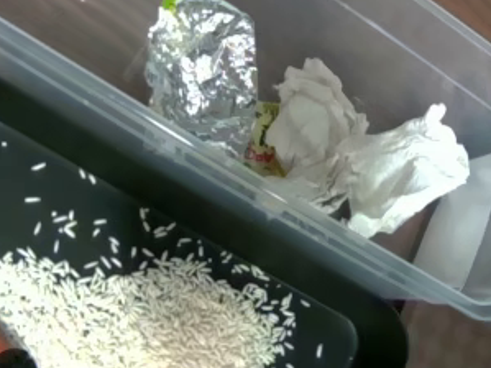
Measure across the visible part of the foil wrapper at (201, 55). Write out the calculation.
Actual size ≈ 6.3 cm
Opposite edges: (151, 29), (256, 83)
Size in the image = √((256 − 151)² + (83 − 29)²) = 118 px
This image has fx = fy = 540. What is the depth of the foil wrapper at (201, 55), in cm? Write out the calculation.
Depth = focal length × actual size ÷ size in the image = 540 × 6.3 ÷ 118 = 28.8 cm
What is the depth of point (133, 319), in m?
0.275
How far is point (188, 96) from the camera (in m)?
0.288
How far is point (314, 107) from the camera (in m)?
0.308
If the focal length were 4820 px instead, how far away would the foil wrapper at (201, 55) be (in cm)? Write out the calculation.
Depth = focal length × actual size ÷ size in the image = 4820 × 6.3 ÷ 118 = 257.3 cm
